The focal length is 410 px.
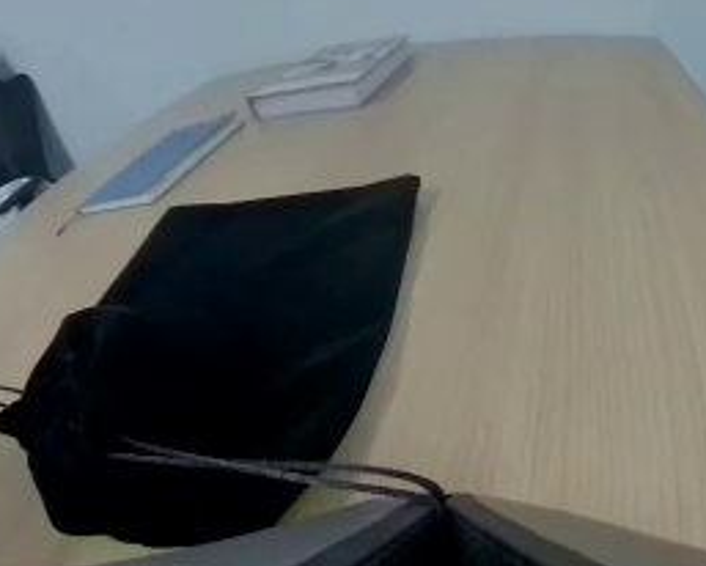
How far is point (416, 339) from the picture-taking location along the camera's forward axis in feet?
0.703

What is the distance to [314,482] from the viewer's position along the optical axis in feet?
0.543

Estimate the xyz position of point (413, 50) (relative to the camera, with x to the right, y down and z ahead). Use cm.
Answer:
(10.3, -45.6, 74.8)

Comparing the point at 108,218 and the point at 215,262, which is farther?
the point at 108,218

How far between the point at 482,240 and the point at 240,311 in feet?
0.527

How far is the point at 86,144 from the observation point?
5.131 feet

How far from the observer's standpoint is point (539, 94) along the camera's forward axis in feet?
1.431

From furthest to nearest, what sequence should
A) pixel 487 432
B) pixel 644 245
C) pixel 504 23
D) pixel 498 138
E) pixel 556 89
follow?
pixel 504 23
pixel 556 89
pixel 498 138
pixel 644 245
pixel 487 432

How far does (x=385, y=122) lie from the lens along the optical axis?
468 millimetres

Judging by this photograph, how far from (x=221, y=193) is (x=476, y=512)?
40.5 centimetres

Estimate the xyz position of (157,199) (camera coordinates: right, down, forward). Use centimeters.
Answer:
(-22.6, -9.5, 47.1)

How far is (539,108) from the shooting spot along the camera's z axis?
0.405m

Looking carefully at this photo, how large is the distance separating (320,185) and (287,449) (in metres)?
0.257

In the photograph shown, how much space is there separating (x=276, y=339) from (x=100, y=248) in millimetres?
293

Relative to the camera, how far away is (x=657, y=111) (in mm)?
346

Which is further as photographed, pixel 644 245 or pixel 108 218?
pixel 108 218

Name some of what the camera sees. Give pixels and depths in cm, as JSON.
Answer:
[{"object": "bag", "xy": [243, 322], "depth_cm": 25.4}]

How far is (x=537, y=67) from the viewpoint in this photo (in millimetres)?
523
